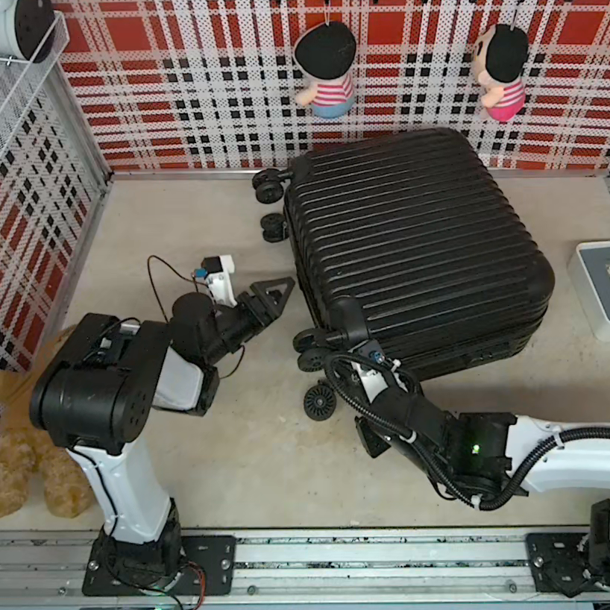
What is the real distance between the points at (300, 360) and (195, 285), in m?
0.222
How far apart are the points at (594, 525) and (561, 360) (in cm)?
30.3
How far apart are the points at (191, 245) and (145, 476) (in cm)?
56.5
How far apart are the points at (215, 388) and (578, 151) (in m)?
0.941
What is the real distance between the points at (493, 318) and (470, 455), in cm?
23.9
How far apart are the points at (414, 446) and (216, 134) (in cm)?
85.1
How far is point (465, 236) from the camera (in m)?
0.854
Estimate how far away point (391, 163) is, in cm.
95.4
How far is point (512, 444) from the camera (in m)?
0.563
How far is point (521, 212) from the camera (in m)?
0.904
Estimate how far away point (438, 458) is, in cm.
59.2
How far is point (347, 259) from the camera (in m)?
0.810
